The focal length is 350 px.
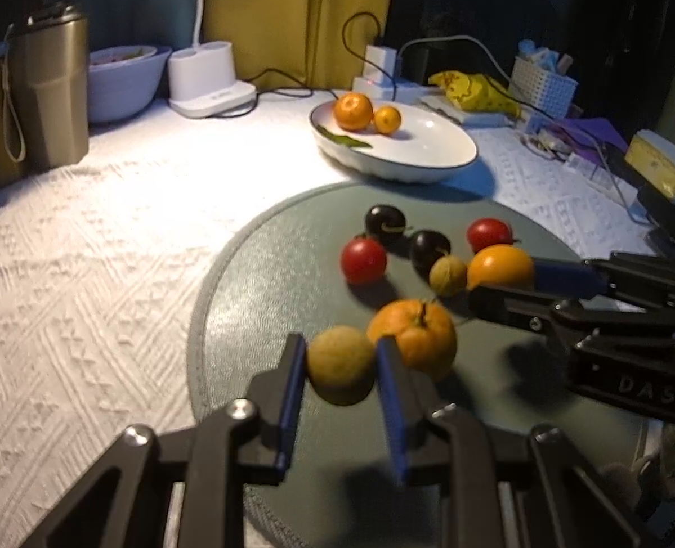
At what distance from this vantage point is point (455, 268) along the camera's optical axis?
19.5 cm

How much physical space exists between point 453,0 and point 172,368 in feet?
2.33

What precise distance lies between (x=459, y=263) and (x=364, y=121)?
22.3 cm

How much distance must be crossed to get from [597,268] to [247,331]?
18.9 cm

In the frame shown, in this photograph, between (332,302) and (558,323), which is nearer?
(558,323)

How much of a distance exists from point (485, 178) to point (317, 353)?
1.017 ft

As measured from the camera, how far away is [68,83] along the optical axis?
20.3cm

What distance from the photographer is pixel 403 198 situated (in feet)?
0.92

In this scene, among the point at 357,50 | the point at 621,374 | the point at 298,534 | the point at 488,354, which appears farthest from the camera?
the point at 357,50

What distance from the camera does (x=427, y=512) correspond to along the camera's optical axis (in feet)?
0.39

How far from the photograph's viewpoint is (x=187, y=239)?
0.709 feet

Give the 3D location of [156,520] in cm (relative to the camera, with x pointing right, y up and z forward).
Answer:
(-3.7, -5.1, 4.9)

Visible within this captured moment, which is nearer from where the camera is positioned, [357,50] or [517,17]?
[357,50]

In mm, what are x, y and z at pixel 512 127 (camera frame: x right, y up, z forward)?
(291, 241, 483)

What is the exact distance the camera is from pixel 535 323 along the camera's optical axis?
12.4 centimetres

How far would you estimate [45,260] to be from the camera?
177 mm

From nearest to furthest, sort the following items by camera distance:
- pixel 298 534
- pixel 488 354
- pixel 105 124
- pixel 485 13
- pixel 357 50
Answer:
pixel 298 534
pixel 488 354
pixel 105 124
pixel 357 50
pixel 485 13

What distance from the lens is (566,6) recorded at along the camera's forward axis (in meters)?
0.53

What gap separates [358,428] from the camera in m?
0.14

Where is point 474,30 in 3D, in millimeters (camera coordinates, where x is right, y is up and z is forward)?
(279, 492, 529)

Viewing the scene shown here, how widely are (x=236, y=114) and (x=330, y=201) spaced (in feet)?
0.69

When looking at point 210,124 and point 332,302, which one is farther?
point 210,124

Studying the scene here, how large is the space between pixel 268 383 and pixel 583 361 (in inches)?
3.75
